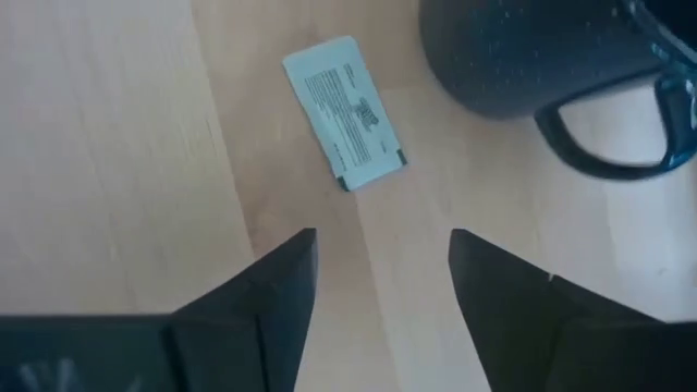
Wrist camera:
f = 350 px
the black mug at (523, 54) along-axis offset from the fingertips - 0.039 m
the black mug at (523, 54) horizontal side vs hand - Right
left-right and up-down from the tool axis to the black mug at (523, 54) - 0.051 m to the right / 0.059 m up
